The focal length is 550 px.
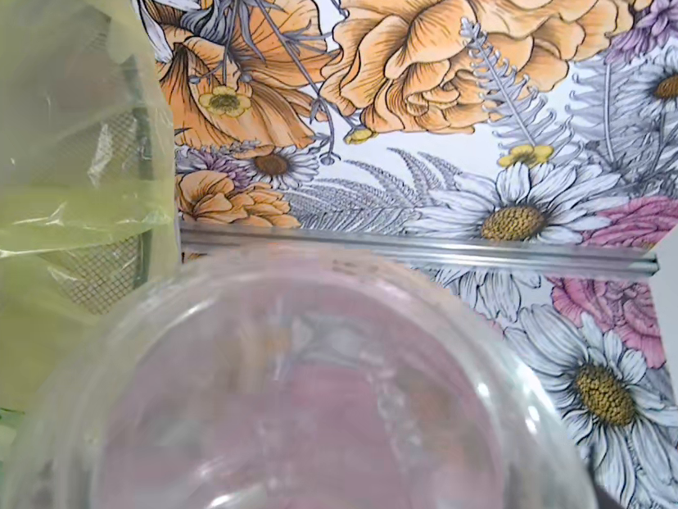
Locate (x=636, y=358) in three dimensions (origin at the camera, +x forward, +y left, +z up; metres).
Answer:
(1.005, -0.503, -0.159)

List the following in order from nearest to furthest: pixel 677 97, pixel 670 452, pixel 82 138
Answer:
pixel 82 138
pixel 677 97
pixel 670 452

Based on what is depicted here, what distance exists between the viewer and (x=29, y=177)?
0.309 m

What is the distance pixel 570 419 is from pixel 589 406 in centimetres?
4.2

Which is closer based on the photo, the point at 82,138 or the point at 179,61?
the point at 82,138

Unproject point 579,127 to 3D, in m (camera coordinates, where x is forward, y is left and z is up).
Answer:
(0.730, -0.311, 0.159)

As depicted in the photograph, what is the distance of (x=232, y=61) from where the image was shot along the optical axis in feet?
2.026

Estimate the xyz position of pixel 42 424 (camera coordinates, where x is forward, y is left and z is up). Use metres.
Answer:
(0.076, 0.041, -0.021)

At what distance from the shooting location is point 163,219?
350 millimetres

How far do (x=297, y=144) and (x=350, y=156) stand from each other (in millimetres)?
79

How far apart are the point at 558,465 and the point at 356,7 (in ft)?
1.788

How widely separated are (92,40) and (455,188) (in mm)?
671

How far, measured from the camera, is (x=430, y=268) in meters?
1.001

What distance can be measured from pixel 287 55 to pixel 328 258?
1.862 feet

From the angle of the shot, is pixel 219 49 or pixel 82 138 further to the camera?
pixel 219 49

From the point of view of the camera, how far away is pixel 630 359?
3.290 ft

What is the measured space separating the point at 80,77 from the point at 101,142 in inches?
1.87

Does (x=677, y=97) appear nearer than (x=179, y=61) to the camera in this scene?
No

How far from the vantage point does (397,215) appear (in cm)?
94.0

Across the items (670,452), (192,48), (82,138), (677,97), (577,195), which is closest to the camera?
(82,138)

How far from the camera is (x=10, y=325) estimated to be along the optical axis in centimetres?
31.3

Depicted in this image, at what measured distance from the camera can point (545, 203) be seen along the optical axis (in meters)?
0.898

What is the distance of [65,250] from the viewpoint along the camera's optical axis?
318 millimetres
